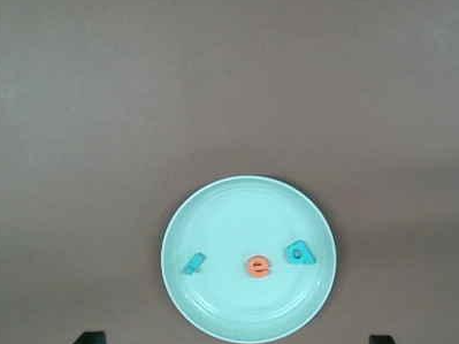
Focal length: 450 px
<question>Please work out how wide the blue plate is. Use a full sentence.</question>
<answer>The width across the blue plate works out to 0.198 m.</answer>
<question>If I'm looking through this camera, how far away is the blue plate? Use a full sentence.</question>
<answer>The blue plate is at a depth of 0.517 m.</answer>
